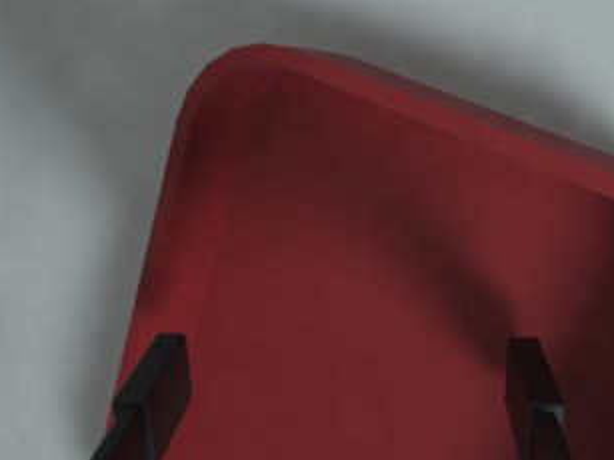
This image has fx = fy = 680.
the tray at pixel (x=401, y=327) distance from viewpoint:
17.4 cm
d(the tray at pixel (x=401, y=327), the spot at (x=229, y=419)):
6.7 cm
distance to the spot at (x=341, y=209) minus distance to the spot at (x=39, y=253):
-6.9 cm
